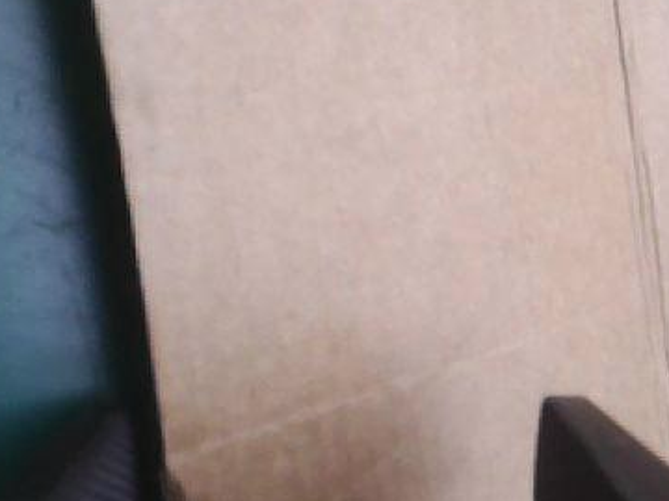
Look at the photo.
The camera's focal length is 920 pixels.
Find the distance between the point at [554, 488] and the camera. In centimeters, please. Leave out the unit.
11.0
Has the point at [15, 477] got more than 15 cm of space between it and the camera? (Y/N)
N
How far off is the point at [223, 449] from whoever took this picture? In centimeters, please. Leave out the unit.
12.0
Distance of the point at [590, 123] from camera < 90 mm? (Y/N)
N
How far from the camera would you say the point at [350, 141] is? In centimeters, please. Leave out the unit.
13.0
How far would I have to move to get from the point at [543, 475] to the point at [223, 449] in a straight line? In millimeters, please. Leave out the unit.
41
